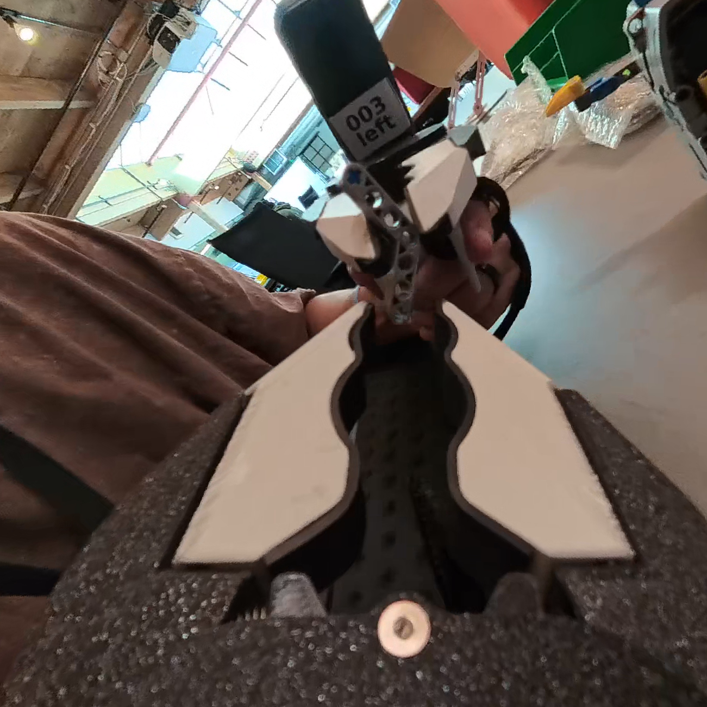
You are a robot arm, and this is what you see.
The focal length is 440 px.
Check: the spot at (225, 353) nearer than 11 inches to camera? no
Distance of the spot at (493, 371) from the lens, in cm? It's roughly 9.7 centimeters from the lens.
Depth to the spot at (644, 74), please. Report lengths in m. The spot at (644, 74) sits about 0.198 meters away.
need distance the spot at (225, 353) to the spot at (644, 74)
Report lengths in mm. Roughly 329 millimeters in a straight line.
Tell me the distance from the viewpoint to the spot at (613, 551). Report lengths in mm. Approximately 59 millimeters.
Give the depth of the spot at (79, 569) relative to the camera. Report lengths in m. It's about 0.068 meters away.
